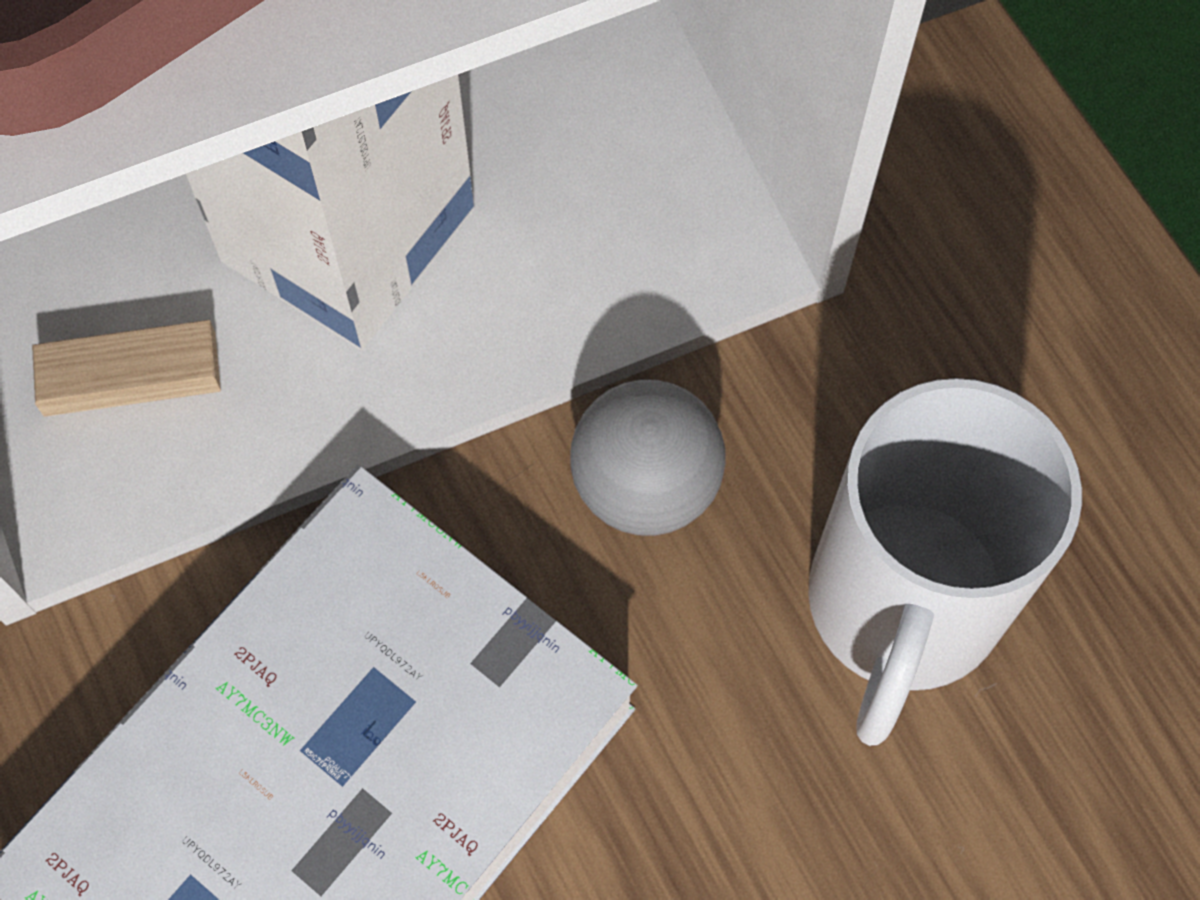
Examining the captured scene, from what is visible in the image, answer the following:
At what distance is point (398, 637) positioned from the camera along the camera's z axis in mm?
647

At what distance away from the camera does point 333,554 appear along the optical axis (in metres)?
0.659

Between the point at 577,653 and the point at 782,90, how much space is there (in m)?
0.216

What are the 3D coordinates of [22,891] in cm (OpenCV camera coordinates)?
(-19.1, 14.6, 61.5)

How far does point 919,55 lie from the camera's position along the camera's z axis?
777 mm

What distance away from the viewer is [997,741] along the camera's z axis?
0.670 metres

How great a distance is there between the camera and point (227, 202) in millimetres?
662

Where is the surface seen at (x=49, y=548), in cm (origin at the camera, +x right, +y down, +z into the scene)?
(-20.2, 3.6, 68.4)

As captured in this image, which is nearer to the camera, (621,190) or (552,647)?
(552,647)

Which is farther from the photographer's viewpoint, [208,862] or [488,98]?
[488,98]

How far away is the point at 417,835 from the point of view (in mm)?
622

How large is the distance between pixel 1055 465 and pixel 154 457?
0.329 meters

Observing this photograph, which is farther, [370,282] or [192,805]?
[370,282]

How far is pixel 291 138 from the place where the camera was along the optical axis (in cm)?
57.4

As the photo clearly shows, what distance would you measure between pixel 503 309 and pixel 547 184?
0.058 meters

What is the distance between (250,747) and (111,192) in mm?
233

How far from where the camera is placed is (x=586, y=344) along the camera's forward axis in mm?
715
